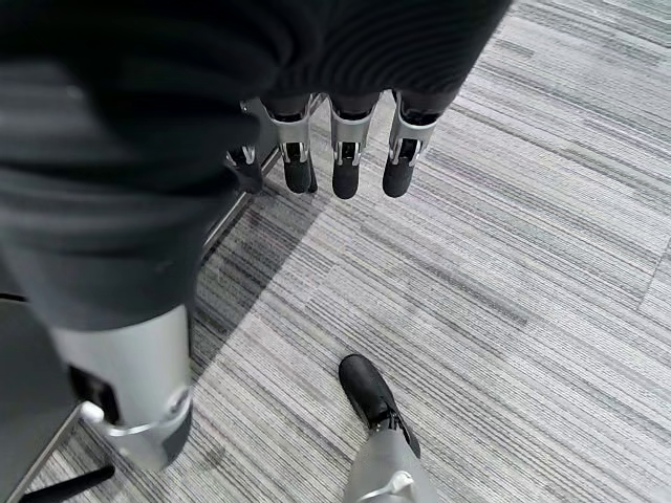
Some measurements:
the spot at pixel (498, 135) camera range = 0.66 meters
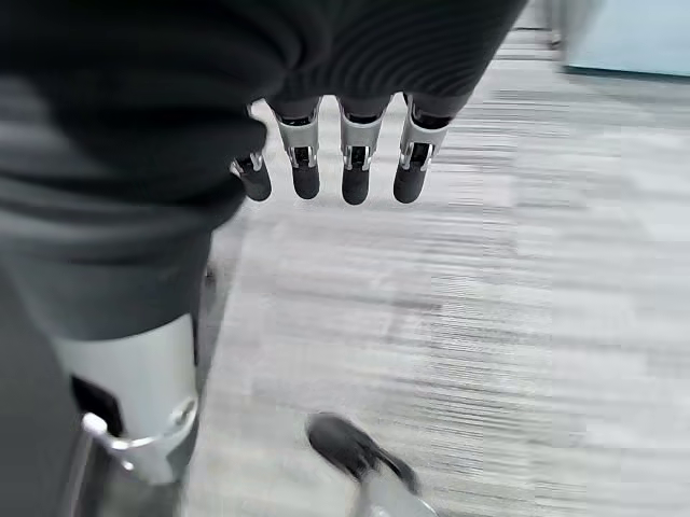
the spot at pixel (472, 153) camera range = 0.73 meters
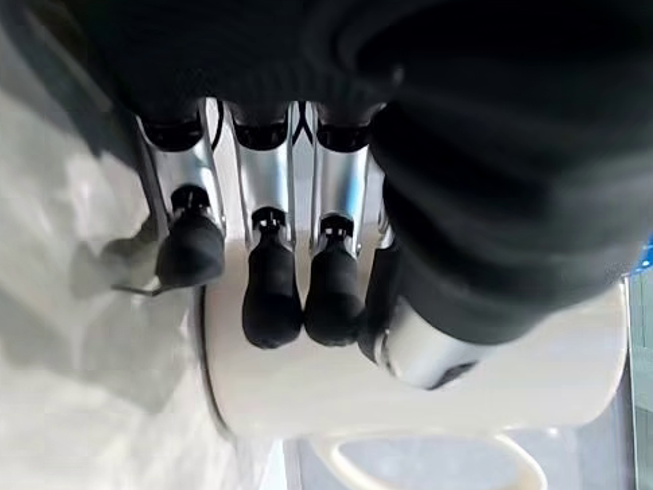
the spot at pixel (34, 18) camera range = 0.07 meters
